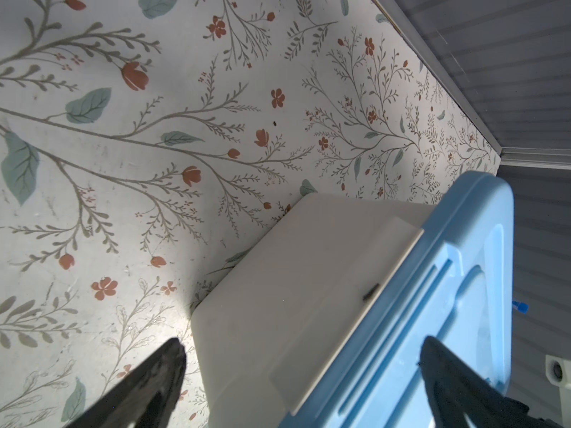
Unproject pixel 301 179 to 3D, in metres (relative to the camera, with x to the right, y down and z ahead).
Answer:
(0.019, -0.037, 0.276)

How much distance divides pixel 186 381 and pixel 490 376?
326mm

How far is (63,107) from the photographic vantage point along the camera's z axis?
0.16 metres

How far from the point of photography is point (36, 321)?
18.0 centimetres

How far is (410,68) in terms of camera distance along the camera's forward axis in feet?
1.11

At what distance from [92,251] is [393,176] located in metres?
0.38

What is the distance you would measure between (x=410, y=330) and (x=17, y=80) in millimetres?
250

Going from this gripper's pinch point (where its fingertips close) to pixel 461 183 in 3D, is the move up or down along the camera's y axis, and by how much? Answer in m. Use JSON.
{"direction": "up", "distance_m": 0.067}

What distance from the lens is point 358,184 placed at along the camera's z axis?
33.2 cm

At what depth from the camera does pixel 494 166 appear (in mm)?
605

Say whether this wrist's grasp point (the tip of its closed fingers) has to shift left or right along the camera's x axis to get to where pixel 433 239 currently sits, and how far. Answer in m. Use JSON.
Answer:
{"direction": "right", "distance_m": 0.069}

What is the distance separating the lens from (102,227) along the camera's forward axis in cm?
18.8

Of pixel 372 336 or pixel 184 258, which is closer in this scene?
pixel 372 336

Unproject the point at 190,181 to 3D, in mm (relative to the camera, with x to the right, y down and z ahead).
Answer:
(-81, -26, 213)

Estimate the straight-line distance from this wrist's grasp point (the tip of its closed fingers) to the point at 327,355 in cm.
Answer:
1.9

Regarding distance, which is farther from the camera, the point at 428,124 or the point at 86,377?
the point at 428,124

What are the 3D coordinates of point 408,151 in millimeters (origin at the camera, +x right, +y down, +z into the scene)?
(201, -96, 379)

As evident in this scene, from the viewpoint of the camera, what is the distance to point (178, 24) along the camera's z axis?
184mm

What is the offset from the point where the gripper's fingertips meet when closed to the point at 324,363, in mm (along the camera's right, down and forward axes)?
(12, 10, 9)

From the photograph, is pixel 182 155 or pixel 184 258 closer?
pixel 182 155

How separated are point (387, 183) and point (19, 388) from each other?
0.43m

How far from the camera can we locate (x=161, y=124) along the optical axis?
7.59 inches

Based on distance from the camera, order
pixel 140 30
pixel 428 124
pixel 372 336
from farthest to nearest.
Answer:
1. pixel 428 124
2. pixel 140 30
3. pixel 372 336

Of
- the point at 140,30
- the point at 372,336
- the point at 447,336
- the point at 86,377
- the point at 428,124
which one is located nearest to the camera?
the point at 372,336

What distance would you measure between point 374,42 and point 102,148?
30.5 cm

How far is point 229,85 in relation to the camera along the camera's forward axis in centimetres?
21.3

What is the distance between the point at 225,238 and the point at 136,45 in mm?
156
